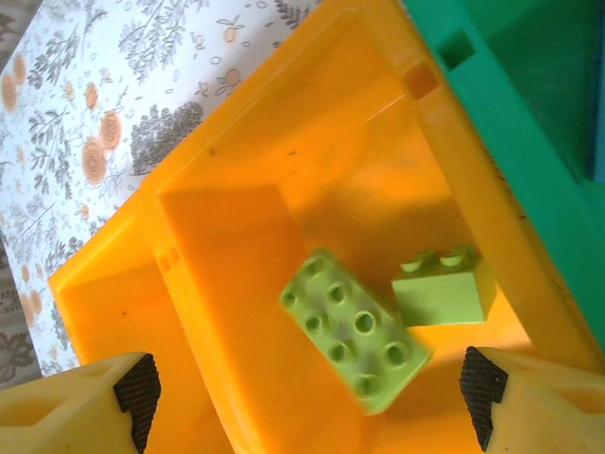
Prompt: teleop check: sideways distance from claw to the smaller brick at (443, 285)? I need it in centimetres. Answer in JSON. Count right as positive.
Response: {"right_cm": 5.0}

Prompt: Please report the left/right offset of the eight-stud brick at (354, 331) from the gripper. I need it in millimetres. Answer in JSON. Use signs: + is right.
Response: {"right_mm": 19}

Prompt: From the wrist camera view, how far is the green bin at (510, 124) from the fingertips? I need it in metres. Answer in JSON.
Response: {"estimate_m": 0.072}

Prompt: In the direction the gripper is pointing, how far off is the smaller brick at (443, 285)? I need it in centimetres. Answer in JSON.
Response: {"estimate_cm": 4.3}

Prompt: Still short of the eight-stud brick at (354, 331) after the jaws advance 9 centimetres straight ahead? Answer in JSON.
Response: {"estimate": false}

